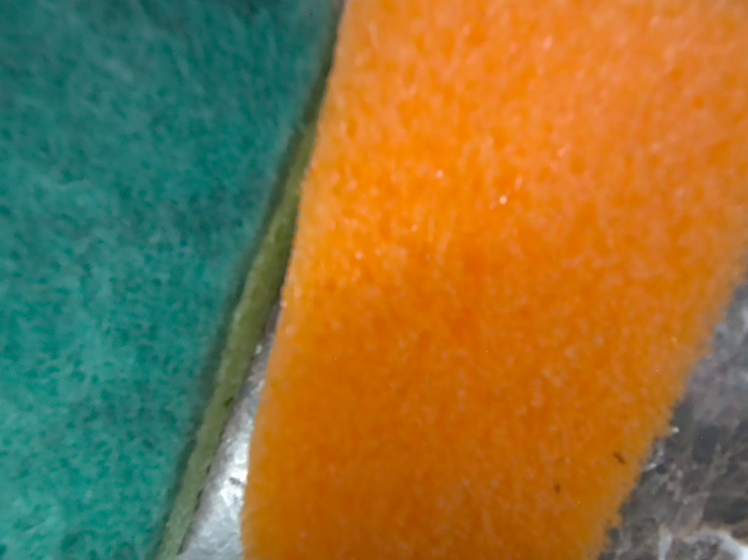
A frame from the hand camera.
If the arm carries something sideways from the green sponge at <82, 102> to the squeezed orange sponge at <507, 191>, which direction does it move across the picture, left or right?
(1) right
(2) left
Answer: 1
After a 180-degree roll of the camera about its lens axis, is the squeezed orange sponge at <507, 191> pictured to the right or left of the green sponge at <82, 102>?
(1) left
(2) right
Answer: 1
